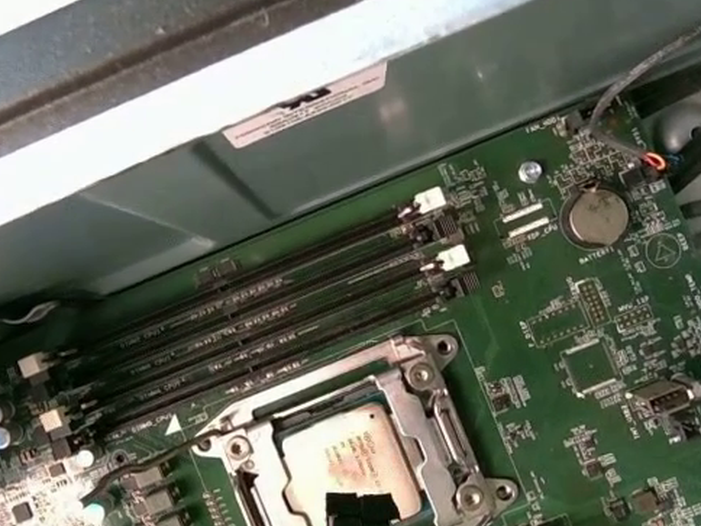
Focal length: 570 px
Operator: In this picture, how far from the camera is point (x=154, y=41)?
Robot: The camera is 5.9 cm from point (x=154, y=41).
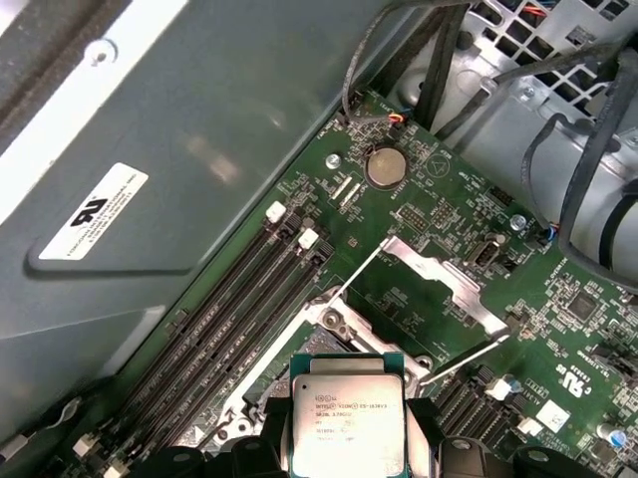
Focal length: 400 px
Operator: In this picture, how far from the camera is point (x=385, y=17)?
Robot: The camera is 17.1 cm from point (x=385, y=17).
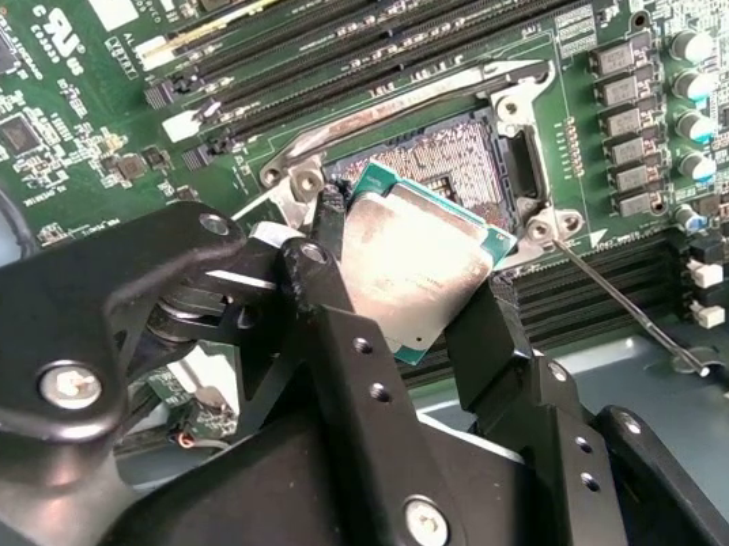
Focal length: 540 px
Operator: In this picture, how far from the camera is point (x=503, y=53)?
Robot: The camera is 16.8 cm from point (x=503, y=53).
